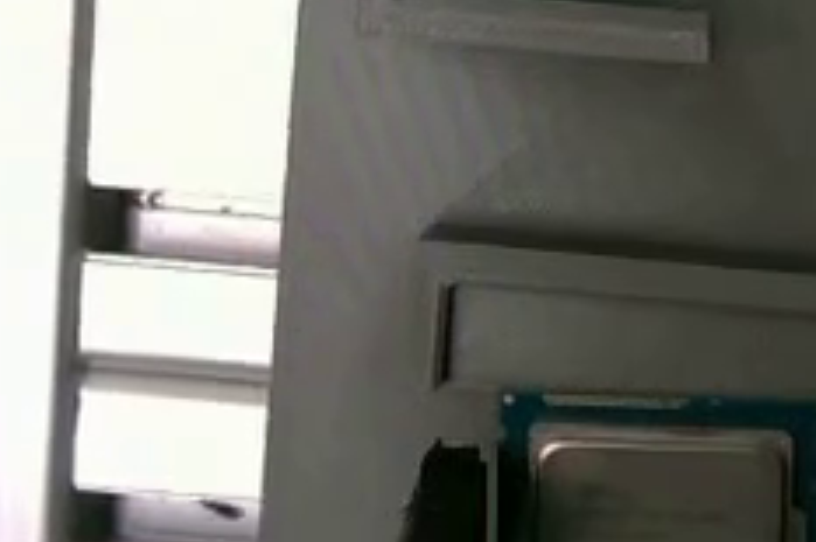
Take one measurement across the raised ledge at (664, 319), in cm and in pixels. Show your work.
Real span ≈ 1.6 cm
Opposite edges: (658, 394), (670, 258)
Apparent span = √((670 − 658)² + (394 − 258)²) = 137 px
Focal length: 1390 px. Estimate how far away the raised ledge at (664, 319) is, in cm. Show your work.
Distance = focal length × real span ÷ apparent span = 1390 × 1.6 ÷ 137 = 16.2 cm
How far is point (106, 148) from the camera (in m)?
0.177
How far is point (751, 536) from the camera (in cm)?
15.7
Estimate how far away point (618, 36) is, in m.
0.136
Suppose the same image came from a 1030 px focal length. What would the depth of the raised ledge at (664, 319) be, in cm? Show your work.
Distance = focal length × real span ÷ apparent span = 1030 × 1.6 ÷ 137 = 12.0 cm
